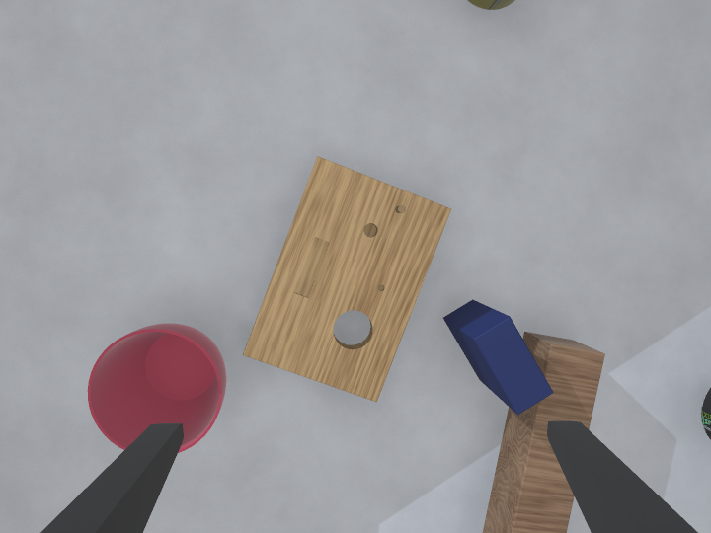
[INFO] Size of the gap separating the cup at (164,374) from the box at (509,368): 0.154 m
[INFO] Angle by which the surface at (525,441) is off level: 89 degrees
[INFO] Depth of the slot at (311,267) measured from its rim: 0.003 m
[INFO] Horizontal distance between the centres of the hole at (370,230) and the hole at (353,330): 0.072 m
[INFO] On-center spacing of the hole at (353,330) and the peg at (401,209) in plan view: 0.091 m
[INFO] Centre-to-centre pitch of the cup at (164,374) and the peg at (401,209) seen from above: 0.190 m
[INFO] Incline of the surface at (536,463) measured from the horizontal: 0 degrees
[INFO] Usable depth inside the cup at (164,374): 0.064 m
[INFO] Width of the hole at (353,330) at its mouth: 0.028 m
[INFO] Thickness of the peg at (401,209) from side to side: 0.005 m
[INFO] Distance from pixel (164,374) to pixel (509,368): 0.236 m
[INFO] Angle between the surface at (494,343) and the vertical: 90 degrees
